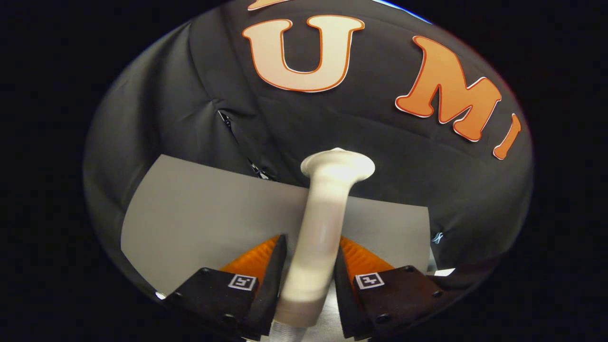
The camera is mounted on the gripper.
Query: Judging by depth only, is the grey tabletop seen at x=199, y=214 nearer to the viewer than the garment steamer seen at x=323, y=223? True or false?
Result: false
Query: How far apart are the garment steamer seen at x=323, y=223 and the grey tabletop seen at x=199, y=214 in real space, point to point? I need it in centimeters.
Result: 16.0cm
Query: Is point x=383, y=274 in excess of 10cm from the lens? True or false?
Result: false
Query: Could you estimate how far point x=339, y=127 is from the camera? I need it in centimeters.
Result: 44.7cm
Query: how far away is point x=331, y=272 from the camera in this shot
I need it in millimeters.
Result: 100mm
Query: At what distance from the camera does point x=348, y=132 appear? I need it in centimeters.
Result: 45.4cm
